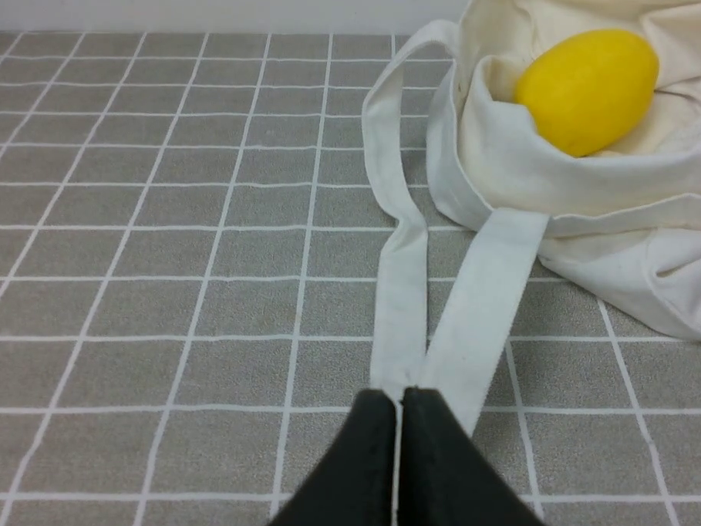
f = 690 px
[request] Which one is closer to the lens, point (85, 283) or point (461, 311), in this image? Reply in plain English.
[reply] Should be point (461, 311).
[request] From the camera, how far is point (554, 402)? No need to be exact. Reply in plain English.
[reply] Its depth is about 285 mm.
[request] Where along the depth axis is point (332, 110), counting from the camera? No need to be exact. Reply in plain English.
[reply] The camera is 459 mm from point (332, 110).
[request] Point (520, 468) from point (271, 226), distance? No need to be exact. Reply in plain English.
[reply] About 181 mm apart.
